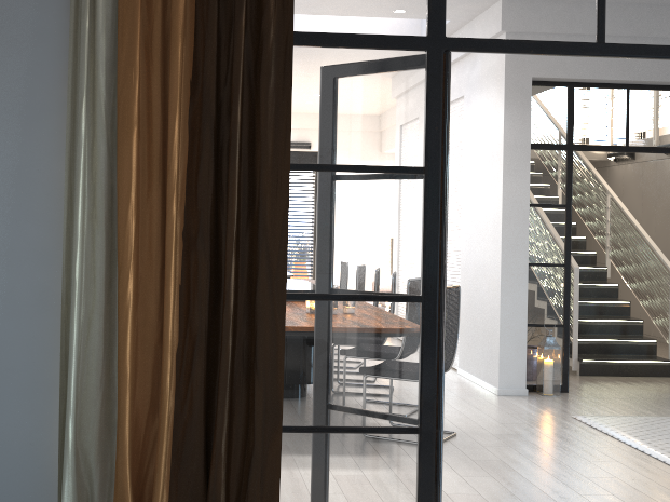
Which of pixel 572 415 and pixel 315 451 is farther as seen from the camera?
pixel 572 415

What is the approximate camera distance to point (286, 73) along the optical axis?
340 cm

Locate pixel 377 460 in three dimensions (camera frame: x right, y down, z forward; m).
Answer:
(0.16, 0.83, 3.87)

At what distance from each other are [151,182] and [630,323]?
789 centimetres

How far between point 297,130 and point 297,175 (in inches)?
7.1

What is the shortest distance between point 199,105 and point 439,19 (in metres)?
1.08

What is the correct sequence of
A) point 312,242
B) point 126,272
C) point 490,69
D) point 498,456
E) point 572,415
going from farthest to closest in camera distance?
point 490,69 → point 572,415 → point 498,456 → point 312,242 → point 126,272

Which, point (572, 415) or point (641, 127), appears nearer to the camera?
point (572, 415)

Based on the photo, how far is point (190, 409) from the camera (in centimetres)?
342

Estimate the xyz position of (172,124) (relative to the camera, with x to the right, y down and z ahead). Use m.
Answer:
(-0.58, -0.45, 3.37)

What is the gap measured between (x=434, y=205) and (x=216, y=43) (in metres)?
1.10

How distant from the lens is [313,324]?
12.5 ft

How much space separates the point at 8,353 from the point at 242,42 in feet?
4.64

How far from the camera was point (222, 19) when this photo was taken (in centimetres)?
345

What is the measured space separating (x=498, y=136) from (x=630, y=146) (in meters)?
1.20

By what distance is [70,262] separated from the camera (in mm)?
3407

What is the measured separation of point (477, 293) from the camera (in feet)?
29.2

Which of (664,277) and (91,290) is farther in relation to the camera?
(664,277)

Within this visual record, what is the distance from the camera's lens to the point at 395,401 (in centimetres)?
387

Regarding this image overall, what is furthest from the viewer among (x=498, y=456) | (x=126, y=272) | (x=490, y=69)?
(x=490, y=69)

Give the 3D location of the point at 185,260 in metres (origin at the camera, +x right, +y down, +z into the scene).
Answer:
(-0.54, 0.04, 3.44)

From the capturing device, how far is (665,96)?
8649 mm

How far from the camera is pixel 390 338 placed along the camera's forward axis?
386cm
